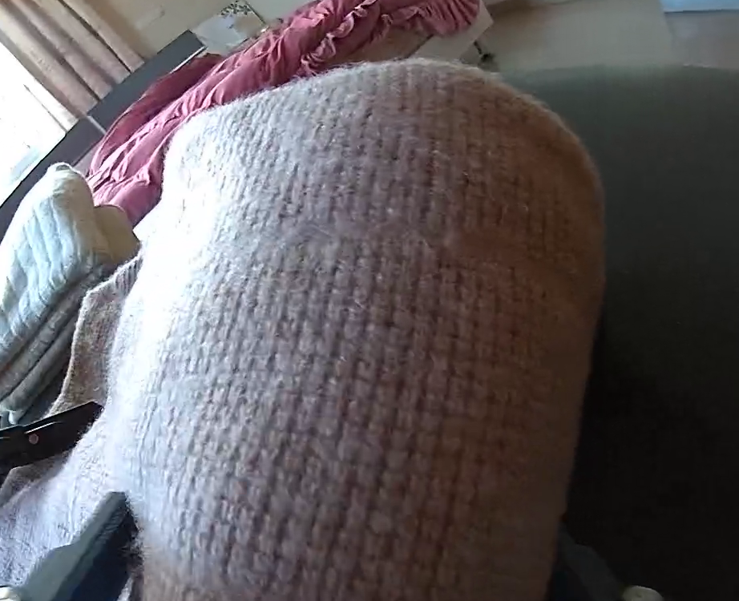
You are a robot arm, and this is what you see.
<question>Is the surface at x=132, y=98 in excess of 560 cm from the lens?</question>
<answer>no</answer>
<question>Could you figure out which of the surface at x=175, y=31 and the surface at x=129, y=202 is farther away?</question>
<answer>My answer is the surface at x=175, y=31.</answer>
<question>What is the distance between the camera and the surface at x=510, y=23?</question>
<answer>Estimated at 216.7 cm.</answer>
